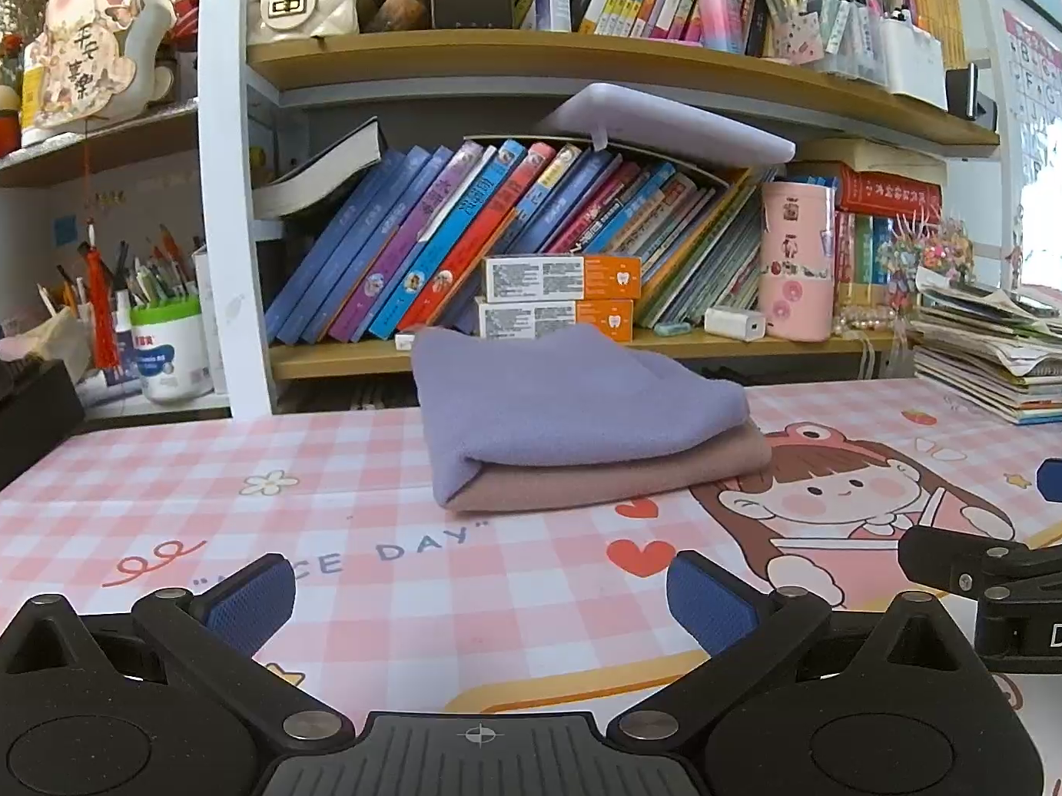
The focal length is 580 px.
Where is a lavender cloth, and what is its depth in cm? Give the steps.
Location: (559, 396)
Endpoints: (423, 422), (749, 408)
Size in the image = sqrt((749 - 423)^2 + (422 - 408)^2) = 326 px
Actual size ≈ 19.0 cm
Depth = focal length * actual size / size in the image = 580 * 19.0 / 326 = 33.8 cm
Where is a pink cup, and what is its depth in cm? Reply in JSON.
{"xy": [798, 257], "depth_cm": 49.9}
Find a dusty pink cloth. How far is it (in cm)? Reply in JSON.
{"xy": [621, 480], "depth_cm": 31.3}
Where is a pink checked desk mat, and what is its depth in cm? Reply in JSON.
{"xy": [98, 503], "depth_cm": 32.8}
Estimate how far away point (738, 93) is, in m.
0.53
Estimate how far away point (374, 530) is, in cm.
30.2
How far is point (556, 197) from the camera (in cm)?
53.9
